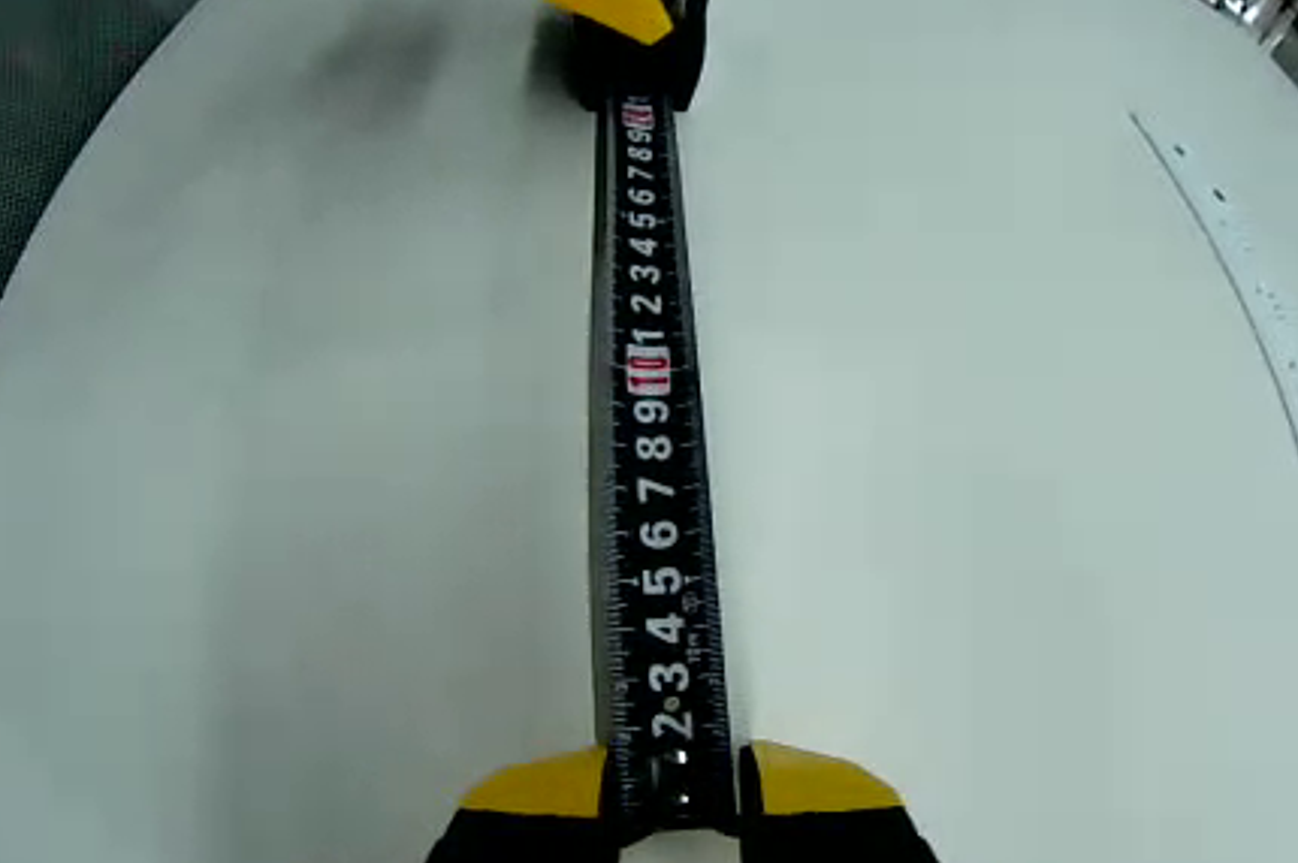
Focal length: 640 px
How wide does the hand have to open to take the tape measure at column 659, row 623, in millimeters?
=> 24 millimeters
